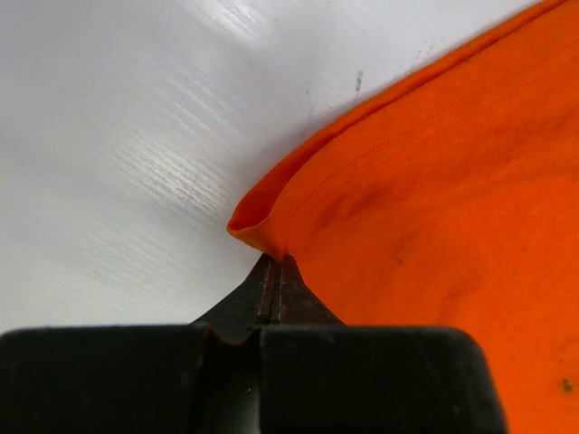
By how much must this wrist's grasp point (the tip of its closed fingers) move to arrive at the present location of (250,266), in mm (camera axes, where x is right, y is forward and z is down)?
(-14, 18, 5)

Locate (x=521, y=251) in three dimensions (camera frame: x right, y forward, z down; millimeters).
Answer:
(109, 167, 14)

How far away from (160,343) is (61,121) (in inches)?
5.56

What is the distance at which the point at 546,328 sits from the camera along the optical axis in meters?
0.19

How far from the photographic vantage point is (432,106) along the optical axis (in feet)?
0.46

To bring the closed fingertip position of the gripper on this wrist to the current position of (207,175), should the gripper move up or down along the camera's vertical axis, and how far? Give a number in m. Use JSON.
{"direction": "up", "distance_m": 0.036}

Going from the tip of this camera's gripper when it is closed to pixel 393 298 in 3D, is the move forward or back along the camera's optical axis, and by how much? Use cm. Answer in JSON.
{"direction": "forward", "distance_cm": 2.2}

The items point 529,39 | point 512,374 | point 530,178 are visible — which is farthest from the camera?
point 512,374

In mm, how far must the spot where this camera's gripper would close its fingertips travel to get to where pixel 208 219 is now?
37

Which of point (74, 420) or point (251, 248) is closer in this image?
point (74, 420)

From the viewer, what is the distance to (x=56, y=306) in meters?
0.17

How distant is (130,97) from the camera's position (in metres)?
0.14

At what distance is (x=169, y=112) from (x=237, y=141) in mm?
28

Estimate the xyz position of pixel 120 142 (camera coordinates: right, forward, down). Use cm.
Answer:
(-6.9, 14.2, -3.2)

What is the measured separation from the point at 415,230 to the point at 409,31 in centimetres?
8.1

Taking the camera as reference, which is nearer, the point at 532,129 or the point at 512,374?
the point at 532,129

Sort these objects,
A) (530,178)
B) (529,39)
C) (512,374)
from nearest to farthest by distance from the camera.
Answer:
(529,39) → (530,178) → (512,374)

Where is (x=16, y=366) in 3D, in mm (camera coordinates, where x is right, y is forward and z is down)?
(-25, 32, 13)

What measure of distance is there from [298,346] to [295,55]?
0.406 ft

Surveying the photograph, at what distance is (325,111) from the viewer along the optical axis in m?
0.14

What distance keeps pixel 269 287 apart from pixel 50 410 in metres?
0.07

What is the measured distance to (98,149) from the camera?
14.3cm

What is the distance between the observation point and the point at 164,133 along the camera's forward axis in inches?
5.58

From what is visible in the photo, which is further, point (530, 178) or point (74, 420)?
point (530, 178)

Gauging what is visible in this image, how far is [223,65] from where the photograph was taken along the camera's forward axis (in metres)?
0.13

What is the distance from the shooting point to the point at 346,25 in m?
0.13

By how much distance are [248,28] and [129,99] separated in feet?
0.17
